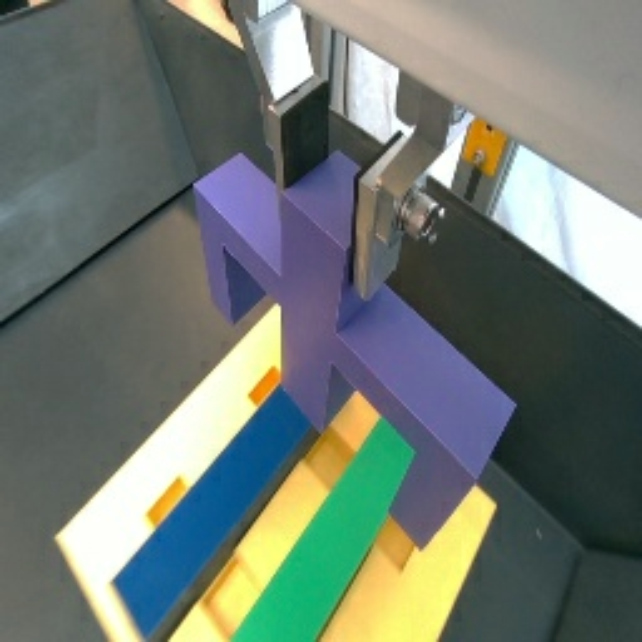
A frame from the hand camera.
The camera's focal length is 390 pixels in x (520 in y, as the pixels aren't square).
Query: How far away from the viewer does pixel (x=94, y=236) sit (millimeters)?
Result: 463
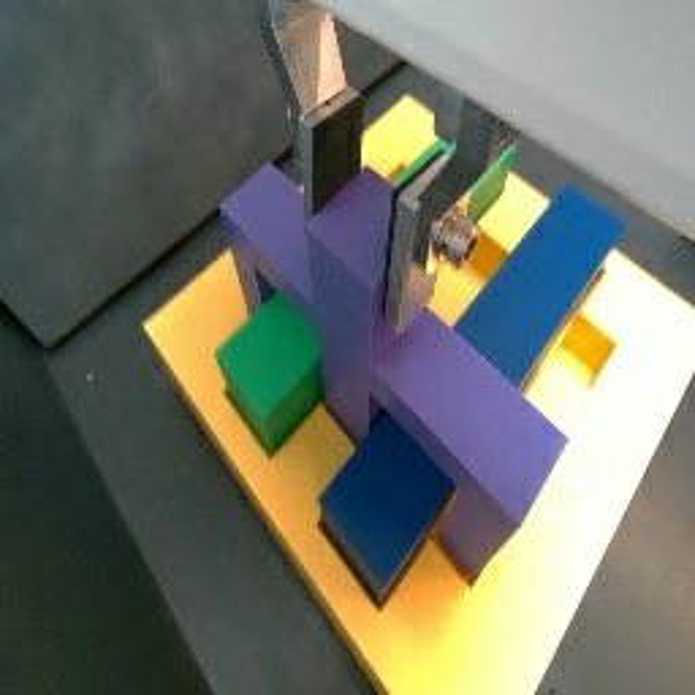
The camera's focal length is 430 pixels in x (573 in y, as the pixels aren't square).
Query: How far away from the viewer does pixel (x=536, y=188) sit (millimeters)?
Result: 360
